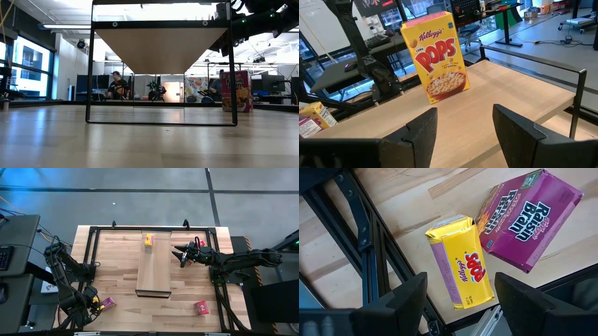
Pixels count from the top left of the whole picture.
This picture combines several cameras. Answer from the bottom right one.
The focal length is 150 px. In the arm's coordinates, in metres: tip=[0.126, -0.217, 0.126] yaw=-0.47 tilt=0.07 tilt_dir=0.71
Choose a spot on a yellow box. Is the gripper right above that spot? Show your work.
Yellow box: at (460, 269)
Going straight down, the gripper lands at: (460, 268)
Gap right in the picture ≈ 0.000 m
Gap up in the picture ≈ 0.000 m
Picture right, in the arm's axes = (cos(yaw), sin(yaw)) = (cos(-0.47), sin(-0.47)) = (0.892, -0.453)
Picture up, in the arm's axes = (-sin(yaw), cos(yaw)) = (0.453, 0.892)
Move = gap right × picture right + gap up × picture up = 0.000 × (0.892, -0.453) + 0.000 × (0.453, 0.892) = (0.000, 0.000) m
Target = tip + move = (0.126, -0.217) + (0.000, 0.000) = (0.126, -0.217) m
Length of the move = √(0.000² + 0.000²) = 0.000 m
Lined up (within 0.02 m)? 0.000 < 0.02, so yes
